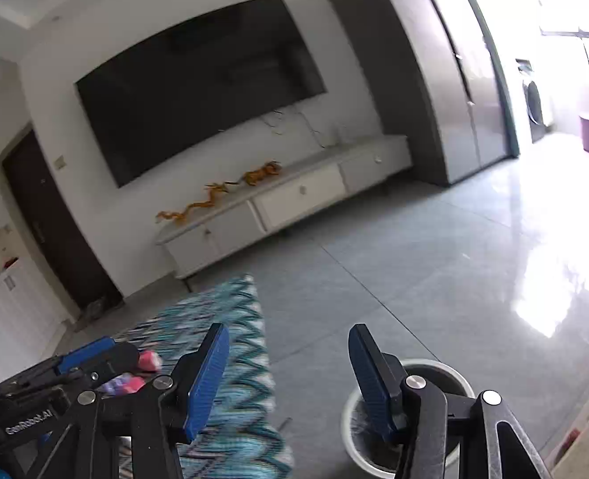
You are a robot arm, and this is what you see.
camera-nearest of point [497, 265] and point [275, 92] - point [497, 265]
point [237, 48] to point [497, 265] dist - 1.90 meters
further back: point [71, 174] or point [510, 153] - point [510, 153]
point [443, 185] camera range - 1.67 meters
